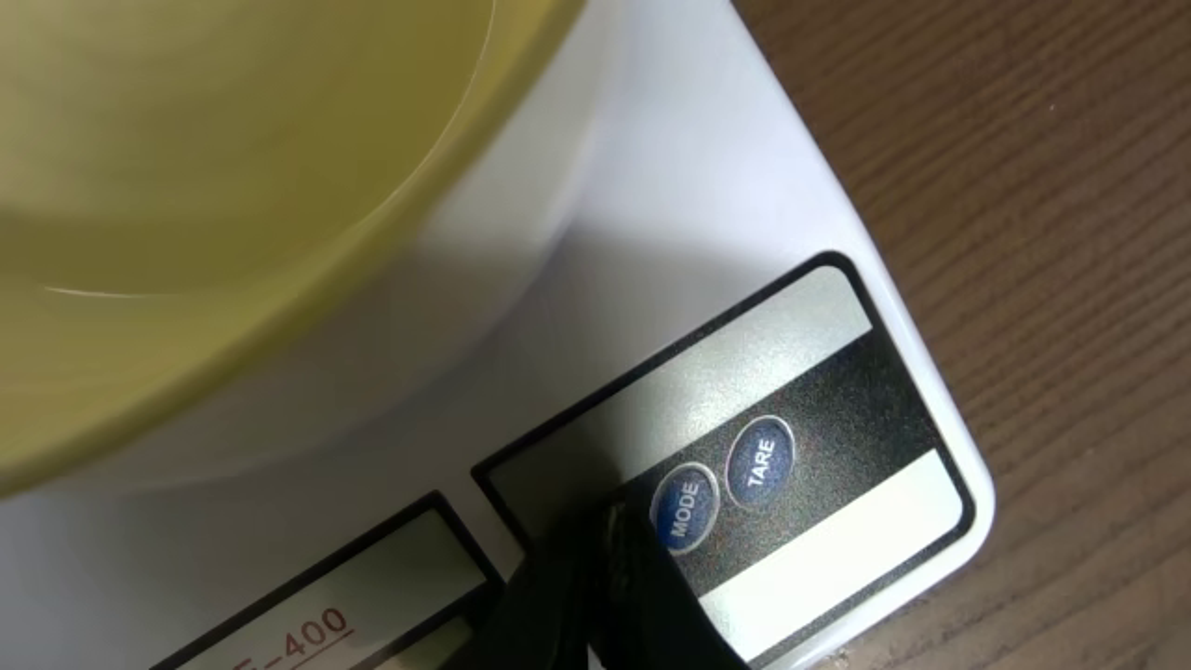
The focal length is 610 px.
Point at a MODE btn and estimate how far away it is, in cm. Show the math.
Location: (683, 503)
Opposite edges: (663, 483), (710, 531)
Apparent size = √((710 - 663)² + (531 - 483)²) = 67 px
True size ≈ 1.1 cm
Depth = focal length × true size / apparent size = 610 × 1.1 / 67 = 10.0 cm
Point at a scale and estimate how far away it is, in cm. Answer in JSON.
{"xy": [782, 224], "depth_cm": 9.5}
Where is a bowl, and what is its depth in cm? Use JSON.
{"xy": [226, 207], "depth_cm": 7.2}
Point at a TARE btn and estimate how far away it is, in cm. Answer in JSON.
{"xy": [762, 458], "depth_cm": 9.8}
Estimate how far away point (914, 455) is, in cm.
10.1
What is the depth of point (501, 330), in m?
0.091
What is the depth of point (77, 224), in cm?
7.1
